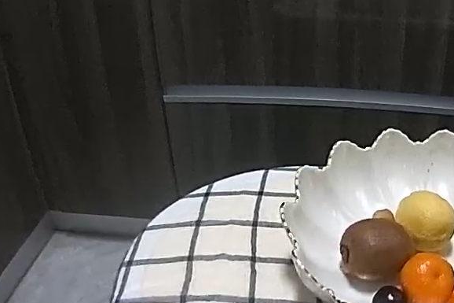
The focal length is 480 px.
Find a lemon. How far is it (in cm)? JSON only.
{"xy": [424, 214], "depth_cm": 42.2}
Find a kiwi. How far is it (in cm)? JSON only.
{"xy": [376, 245], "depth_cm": 39.8}
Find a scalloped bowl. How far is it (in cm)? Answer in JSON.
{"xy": [358, 182], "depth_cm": 50.0}
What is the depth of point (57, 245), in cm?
122.7
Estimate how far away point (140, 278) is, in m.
0.447
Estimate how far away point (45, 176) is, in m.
1.137
